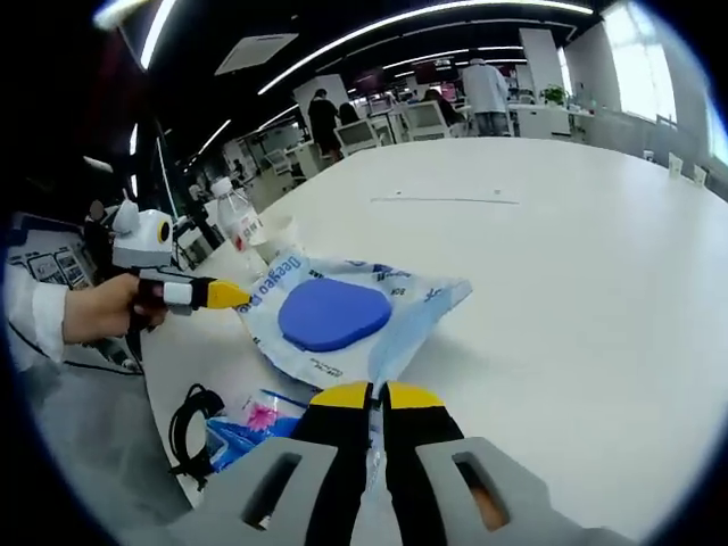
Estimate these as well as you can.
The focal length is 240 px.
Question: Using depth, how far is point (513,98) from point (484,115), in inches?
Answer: I'd say 94.3 in.

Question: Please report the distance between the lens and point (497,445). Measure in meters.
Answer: Somewhere near 0.115 m.

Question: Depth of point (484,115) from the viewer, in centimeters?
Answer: Its depth is about 193.2 cm.

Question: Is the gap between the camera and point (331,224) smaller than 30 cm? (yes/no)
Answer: No.

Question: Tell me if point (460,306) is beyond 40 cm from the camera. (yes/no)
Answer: No.

